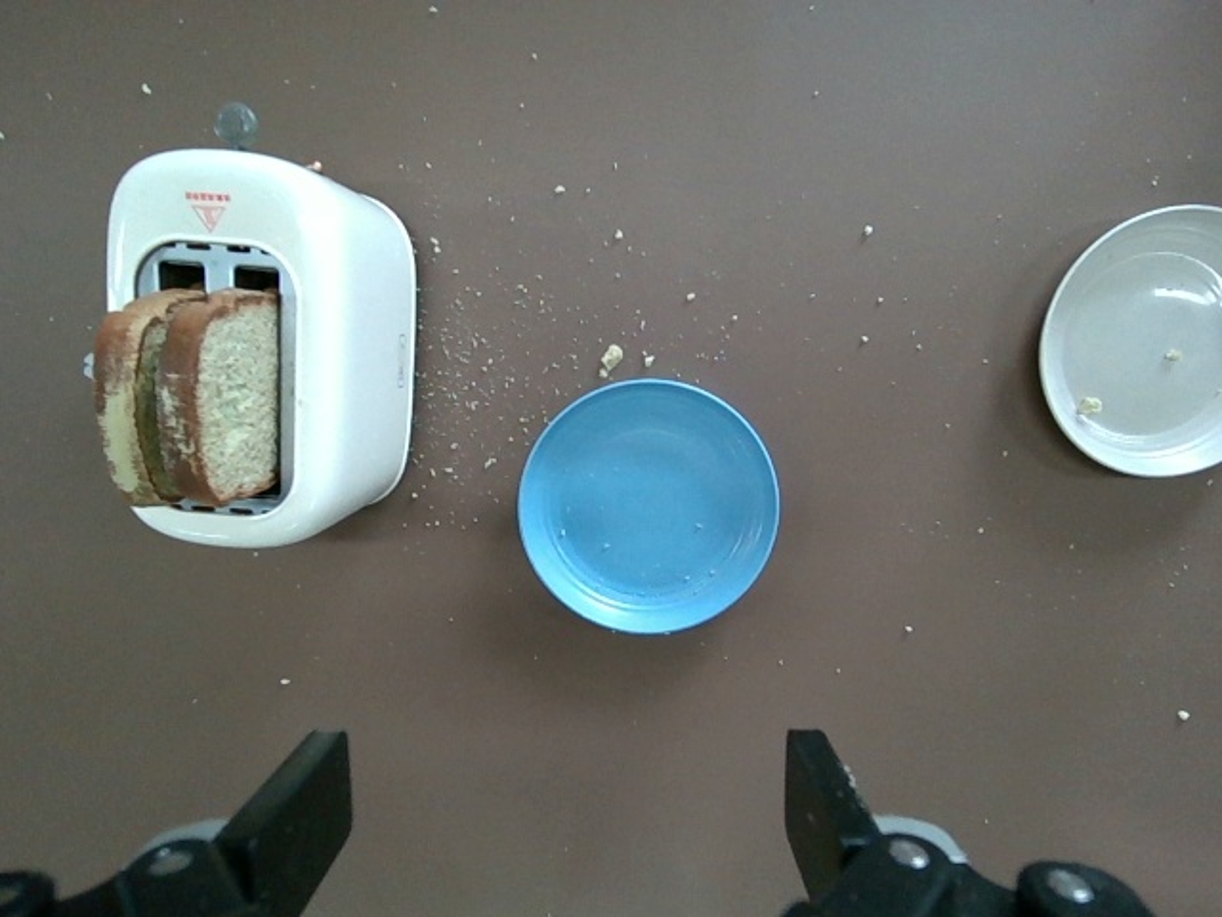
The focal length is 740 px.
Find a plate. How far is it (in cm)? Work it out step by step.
Location: (646, 495)
Endpoints: (520, 507), (778, 507)
Size in the image = 778 - 520 = 258 px
Physical size ~ 19.6 cm
Depth = focal length * physical size / size in the image = 740 * 19.6 / 258 = 56.2 cm
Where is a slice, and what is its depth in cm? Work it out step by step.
Location: (218, 373)
Endpoints: (217, 293), (217, 505)
Size in the image = 505 - 293 = 212 px
Physical size ~ 10.4 cm
Depth = focal length * physical size / size in the image = 740 * 10.4 / 212 = 36.3 cm
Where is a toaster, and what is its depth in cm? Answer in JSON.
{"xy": [201, 218], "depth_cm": 39.2}
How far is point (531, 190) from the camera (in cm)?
54.3
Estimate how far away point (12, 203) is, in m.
0.54
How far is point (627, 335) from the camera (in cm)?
56.2
